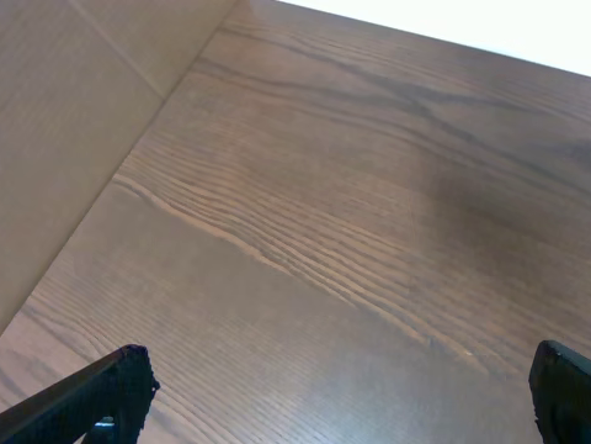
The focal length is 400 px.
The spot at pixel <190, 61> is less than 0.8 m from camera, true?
Yes.

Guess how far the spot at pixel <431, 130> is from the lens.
Looks like 0.456 m.

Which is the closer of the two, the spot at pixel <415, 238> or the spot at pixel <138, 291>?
the spot at pixel <415, 238>

